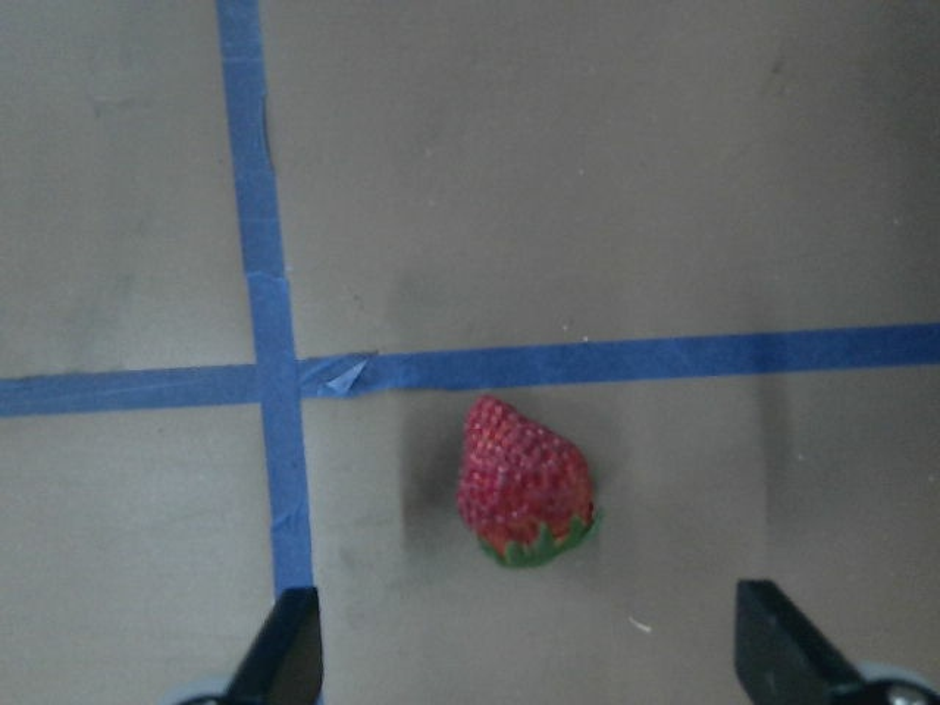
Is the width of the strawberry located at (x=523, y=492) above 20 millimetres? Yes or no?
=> Yes
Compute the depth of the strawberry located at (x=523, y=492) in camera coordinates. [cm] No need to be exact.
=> 15 centimetres
